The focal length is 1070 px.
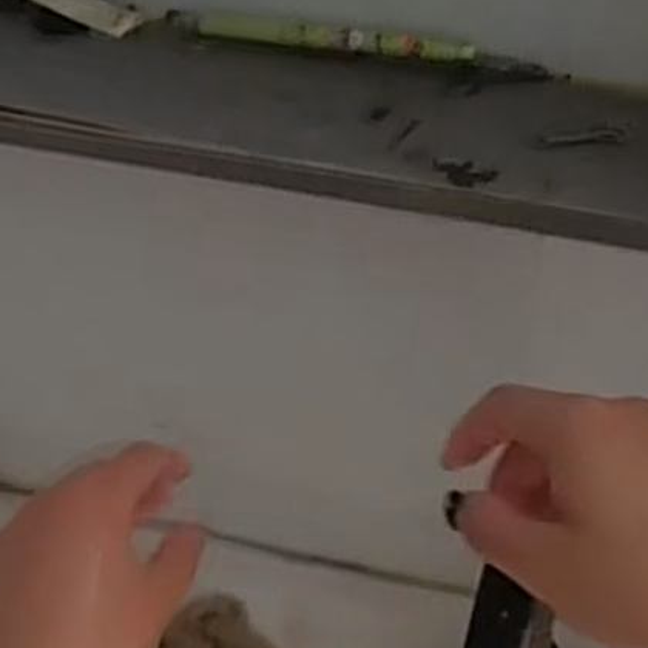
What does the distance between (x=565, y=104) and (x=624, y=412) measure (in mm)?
180

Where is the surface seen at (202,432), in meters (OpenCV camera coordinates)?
(-0.074, 0.066, 0.677)

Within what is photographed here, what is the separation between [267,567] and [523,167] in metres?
0.40

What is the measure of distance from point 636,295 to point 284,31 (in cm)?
24.7

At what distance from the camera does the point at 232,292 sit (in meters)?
0.65

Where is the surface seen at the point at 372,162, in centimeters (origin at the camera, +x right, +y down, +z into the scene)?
(1.9, -6.2, 40.6)

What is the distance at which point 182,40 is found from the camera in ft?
1.59

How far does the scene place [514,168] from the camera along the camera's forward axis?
1.317 feet

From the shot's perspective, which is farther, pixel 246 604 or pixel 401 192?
pixel 246 604

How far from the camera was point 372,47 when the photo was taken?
46.2 cm

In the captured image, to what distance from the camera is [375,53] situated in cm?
46.2

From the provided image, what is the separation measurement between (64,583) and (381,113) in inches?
8.42

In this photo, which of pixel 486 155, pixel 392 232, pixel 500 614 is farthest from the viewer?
pixel 392 232

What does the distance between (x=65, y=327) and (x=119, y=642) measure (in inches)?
12.02

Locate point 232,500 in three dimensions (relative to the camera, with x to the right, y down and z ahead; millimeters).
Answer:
(-57, 109, 686)

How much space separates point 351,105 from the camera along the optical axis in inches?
17.31

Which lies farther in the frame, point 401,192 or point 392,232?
point 392,232

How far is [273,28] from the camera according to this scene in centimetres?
47.3

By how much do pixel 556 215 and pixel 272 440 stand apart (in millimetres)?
329

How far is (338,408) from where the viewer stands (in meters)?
0.67

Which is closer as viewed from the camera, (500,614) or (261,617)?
(500,614)

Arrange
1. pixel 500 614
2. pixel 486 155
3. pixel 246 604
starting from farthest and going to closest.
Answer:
pixel 246 604 → pixel 486 155 → pixel 500 614

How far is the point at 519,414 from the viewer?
1.068 feet
